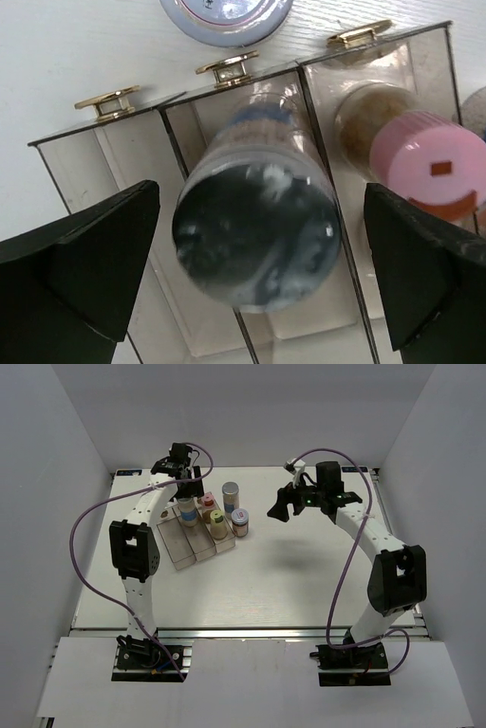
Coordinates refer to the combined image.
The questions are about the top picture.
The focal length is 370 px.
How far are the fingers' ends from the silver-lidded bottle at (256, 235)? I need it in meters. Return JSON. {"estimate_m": 0.03}
